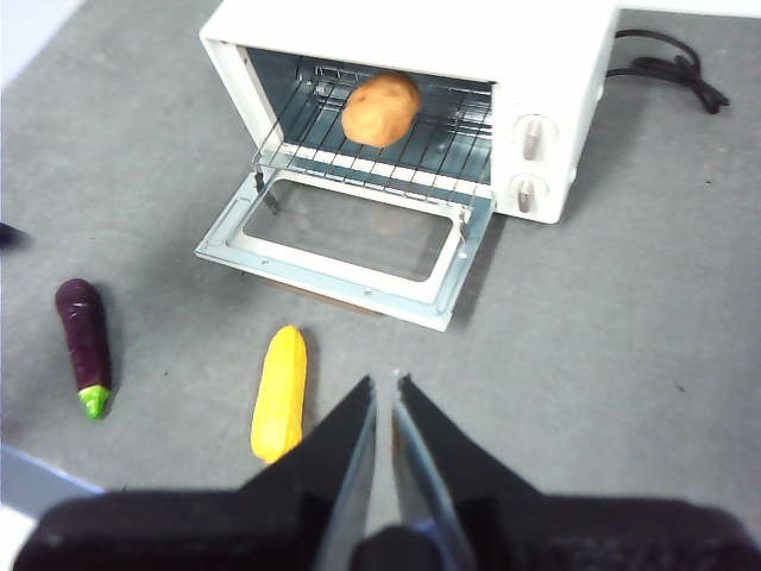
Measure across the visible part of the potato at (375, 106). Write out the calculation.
True size ≈ 6.8 cm
Edges: (350, 95), (412, 123)
Size in pixels = √((412 - 350)² + (123 - 95)²) = 68 px
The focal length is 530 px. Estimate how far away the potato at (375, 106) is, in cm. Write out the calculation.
Depth = focal length · true size / size in pixels = 530 · 6.8 / 68 = 53.0 cm
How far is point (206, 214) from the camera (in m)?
0.673
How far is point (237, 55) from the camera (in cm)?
52.0
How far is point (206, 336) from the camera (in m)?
0.588
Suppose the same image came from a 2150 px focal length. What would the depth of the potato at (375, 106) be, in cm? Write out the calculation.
Depth = focal length · true size / size in pixels = 2150 · 6.8 / 68 = 215.0 cm
